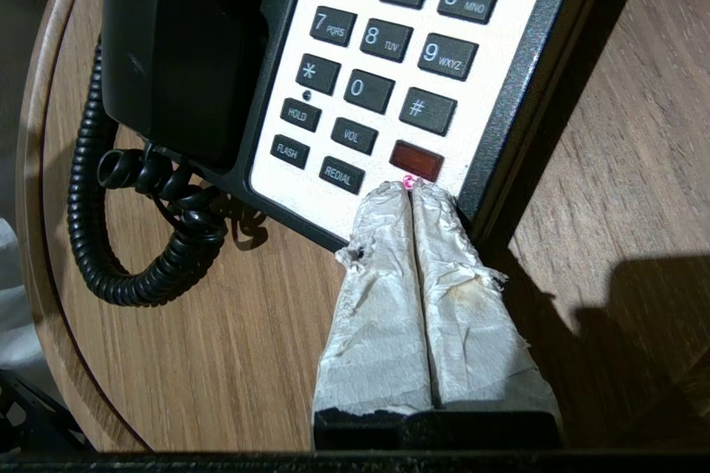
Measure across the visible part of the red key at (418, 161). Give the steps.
Real span ≈ 1.5 cm
Edge pixels: (393, 151), (440, 170)
Apparent span = √((440 − 393)² + (170 − 151)²) = 51 px
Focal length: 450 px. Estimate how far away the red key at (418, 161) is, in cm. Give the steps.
Distance = focal length × real span ÷ apparent span = 450 × 1.5 ÷ 51 = 13.2 cm
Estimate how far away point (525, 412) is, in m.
0.07
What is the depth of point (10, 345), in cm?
51.2
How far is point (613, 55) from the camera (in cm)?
13.5
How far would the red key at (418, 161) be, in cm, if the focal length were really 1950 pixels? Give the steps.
Distance = focal length × real span ÷ apparent span = 1950 × 1.5 ÷ 51 = 57.4 cm
